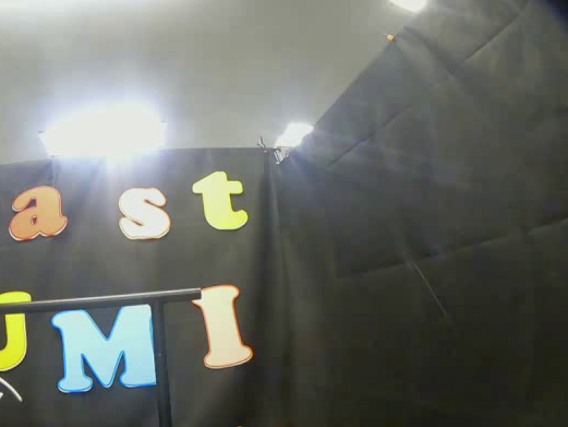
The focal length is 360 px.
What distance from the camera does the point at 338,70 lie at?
9.733 ft

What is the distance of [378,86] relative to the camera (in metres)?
0.840

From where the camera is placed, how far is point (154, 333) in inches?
15.49

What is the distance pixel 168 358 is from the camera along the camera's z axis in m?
0.935

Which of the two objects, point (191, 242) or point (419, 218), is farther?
point (191, 242)

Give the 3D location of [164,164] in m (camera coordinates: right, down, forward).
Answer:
(-0.467, -0.234, 1.348)

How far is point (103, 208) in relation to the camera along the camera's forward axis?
1.146 meters

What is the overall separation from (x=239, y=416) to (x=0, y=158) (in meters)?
3.714

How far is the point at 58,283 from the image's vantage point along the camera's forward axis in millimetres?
941

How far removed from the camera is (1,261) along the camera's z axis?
2.944 feet

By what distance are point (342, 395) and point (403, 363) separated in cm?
26.6

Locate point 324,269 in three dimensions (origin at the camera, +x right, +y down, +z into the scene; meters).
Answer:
(0.128, 0.184, 1.064)

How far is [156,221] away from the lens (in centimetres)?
119.3

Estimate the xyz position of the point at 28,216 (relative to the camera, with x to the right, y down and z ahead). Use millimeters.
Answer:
(-899, -21, 1017)

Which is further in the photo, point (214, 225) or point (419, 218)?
point (214, 225)

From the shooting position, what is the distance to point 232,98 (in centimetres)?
312.0

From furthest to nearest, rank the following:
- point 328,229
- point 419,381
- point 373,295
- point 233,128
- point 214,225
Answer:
point 233,128
point 214,225
point 328,229
point 373,295
point 419,381

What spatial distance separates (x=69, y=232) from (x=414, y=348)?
1138 millimetres

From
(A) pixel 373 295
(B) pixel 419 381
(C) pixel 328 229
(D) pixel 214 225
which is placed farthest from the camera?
(D) pixel 214 225

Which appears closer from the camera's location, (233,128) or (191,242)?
(191,242)

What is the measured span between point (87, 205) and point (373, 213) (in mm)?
965

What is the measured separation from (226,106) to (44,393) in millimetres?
3061

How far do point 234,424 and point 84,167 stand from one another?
1211 mm
